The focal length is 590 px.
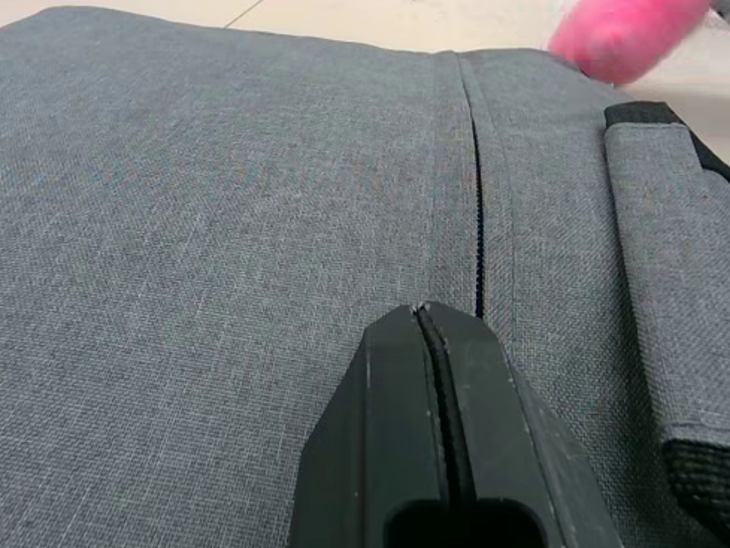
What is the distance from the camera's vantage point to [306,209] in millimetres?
132

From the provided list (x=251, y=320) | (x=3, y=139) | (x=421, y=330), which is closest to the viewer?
(x=421, y=330)

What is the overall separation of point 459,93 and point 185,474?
149 millimetres

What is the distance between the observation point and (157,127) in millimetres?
158

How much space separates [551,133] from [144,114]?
0.115 meters

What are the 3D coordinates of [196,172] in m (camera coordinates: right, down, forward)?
(-0.040, -0.024, 0.141)

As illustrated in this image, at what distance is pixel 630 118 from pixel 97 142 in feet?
0.456

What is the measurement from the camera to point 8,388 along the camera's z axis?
9.7 cm

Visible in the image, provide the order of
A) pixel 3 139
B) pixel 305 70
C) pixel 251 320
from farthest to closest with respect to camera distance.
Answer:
pixel 305 70, pixel 3 139, pixel 251 320

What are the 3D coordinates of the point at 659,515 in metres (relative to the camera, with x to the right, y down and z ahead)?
(0.041, 0.034, 0.081)

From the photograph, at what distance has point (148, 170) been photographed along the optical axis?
14.1cm

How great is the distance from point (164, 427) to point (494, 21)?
43.8cm

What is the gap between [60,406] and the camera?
0.313 ft

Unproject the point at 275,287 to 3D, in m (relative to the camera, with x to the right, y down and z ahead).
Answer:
(-0.017, 0.003, 0.114)

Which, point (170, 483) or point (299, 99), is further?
point (299, 99)

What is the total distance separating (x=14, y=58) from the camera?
18.4 centimetres

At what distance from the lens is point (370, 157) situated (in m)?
0.152

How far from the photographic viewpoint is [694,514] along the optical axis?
0.073 meters

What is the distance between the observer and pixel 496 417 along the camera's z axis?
6.5 centimetres

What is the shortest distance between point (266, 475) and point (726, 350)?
0.071 m

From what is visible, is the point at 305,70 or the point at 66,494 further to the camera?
the point at 305,70

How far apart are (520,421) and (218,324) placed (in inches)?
2.44

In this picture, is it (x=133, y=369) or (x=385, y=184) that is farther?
(x=385, y=184)
